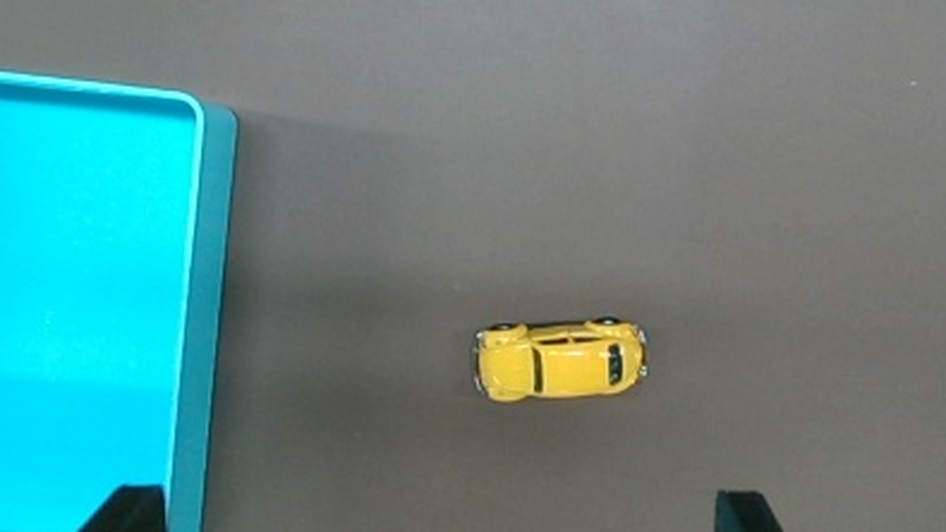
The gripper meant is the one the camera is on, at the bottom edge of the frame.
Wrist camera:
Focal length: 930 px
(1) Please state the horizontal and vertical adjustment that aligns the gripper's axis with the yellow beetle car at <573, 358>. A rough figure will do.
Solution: right 54 mm and down 99 mm
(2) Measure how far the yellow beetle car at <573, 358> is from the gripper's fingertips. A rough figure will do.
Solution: 426 mm
